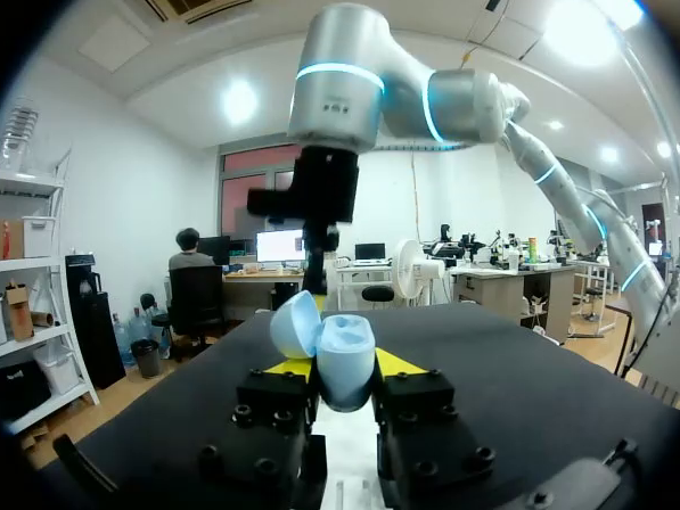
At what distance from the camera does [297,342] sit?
9.6cm

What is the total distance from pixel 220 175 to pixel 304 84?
3258 mm

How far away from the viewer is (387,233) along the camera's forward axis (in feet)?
8.77

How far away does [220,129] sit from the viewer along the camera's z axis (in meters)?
2.41

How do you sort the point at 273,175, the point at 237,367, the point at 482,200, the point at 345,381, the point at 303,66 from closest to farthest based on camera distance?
the point at 345,381 → the point at 303,66 → the point at 237,367 → the point at 482,200 → the point at 273,175

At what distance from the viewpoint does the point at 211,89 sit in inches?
65.53

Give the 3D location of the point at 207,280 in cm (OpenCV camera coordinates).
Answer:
(-97.6, 18.4, 157.4)

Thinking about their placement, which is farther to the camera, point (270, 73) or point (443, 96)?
point (270, 73)

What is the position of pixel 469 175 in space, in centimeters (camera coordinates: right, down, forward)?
(153.0, -94.7, 243.3)

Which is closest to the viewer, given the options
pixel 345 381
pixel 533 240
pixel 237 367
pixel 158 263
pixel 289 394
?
pixel 289 394

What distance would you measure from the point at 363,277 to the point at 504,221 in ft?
6.17

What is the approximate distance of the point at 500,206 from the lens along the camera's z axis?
240.1 centimetres

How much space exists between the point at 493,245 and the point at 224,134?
3407 mm

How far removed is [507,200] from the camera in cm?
239.5

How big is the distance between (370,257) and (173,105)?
270.8 centimetres

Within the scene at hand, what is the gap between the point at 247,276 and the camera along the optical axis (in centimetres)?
203.2

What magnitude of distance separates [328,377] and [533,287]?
2.03 metres

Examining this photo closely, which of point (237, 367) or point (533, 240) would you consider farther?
point (533, 240)

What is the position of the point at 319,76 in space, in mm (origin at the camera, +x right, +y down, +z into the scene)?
(-20, -170, 182)

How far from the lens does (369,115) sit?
0.20 meters

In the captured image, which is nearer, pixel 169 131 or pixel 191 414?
pixel 191 414

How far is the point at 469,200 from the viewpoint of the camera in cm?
244.0

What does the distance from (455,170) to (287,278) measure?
2196 mm
